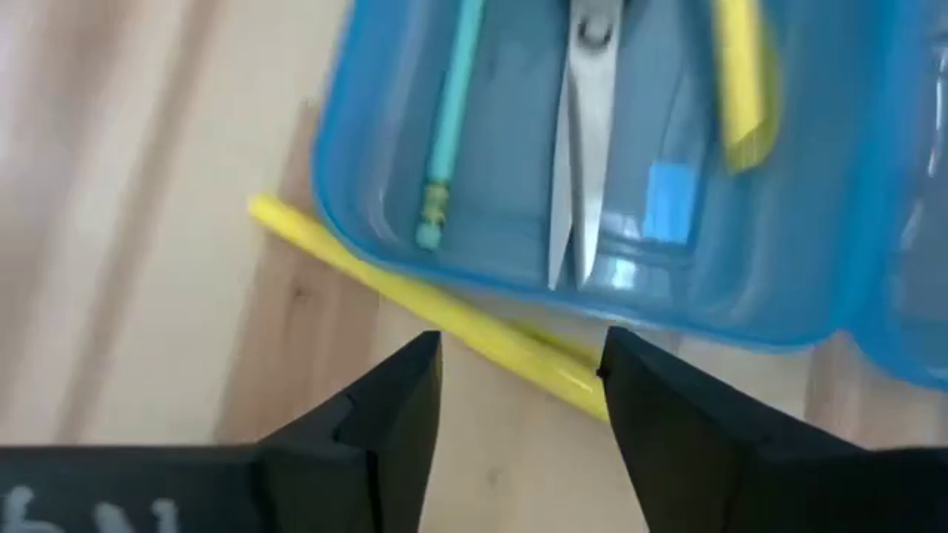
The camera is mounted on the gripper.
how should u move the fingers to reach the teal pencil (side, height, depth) Expressed in the hand's own frame, the displacement to the teal pencil is 2.1 cm to the left, 4.5 cm up and 6.3 cm forward.
